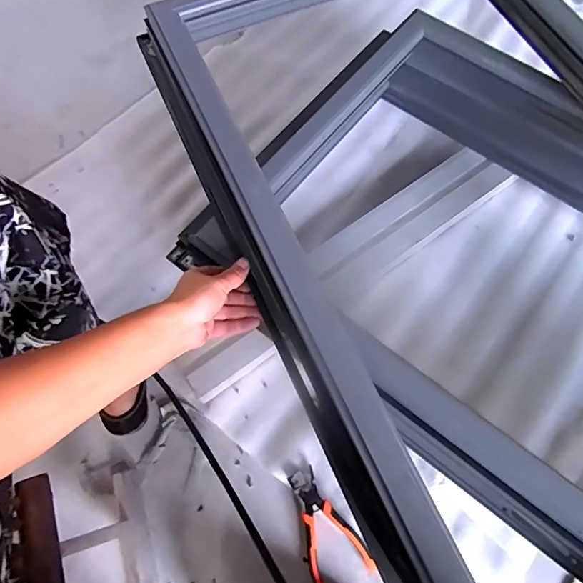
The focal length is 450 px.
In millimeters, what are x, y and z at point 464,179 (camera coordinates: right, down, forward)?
(330, -214, 848)

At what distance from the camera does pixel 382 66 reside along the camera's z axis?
651 mm

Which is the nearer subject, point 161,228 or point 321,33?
point 161,228

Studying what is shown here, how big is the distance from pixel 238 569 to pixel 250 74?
3.142 feet

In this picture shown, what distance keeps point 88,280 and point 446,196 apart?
66.7cm

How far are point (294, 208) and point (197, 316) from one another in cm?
49.3

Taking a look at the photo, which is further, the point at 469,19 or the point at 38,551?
the point at 469,19

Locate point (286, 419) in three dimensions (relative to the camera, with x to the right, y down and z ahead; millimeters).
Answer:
(-8, 209, 743)

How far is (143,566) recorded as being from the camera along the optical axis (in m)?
0.66

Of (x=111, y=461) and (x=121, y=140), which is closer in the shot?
(x=111, y=461)

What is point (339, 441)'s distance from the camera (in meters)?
0.47

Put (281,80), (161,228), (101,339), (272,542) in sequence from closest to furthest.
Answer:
(101,339) → (272,542) → (161,228) → (281,80)

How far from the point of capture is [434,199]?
2.725 feet

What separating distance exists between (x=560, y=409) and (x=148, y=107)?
3.262ft

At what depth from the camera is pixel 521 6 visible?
72.5 cm

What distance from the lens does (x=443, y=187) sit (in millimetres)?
839

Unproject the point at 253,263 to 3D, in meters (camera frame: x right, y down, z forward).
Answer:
(-0.043, -0.031, 0.513)

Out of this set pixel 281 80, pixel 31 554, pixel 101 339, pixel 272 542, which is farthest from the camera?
pixel 281 80

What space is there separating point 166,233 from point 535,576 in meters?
0.83

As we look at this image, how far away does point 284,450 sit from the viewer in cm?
72.3

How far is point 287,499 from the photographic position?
2.299 feet

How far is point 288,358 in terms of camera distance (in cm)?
52.3

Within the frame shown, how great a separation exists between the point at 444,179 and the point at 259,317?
515 millimetres
